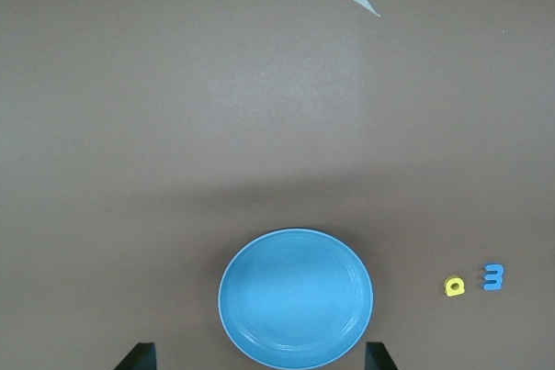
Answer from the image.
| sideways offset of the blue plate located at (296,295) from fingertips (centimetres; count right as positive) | 2.6 |
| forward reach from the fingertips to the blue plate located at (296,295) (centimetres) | 30.3 |
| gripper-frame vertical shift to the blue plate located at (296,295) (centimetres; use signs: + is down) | 7.0 |
